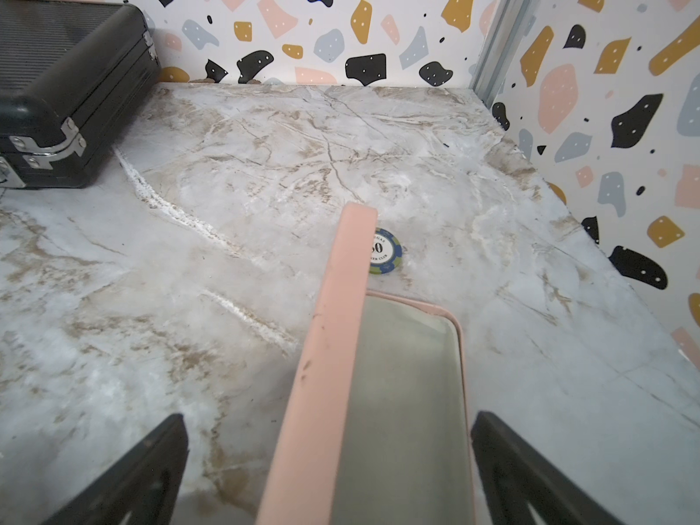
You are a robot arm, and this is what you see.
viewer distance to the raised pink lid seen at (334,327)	0.087 metres
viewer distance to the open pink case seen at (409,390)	0.161 metres
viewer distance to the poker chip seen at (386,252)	0.216 metres
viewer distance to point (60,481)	0.120 metres
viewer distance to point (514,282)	0.215 metres
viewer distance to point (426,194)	0.264 metres
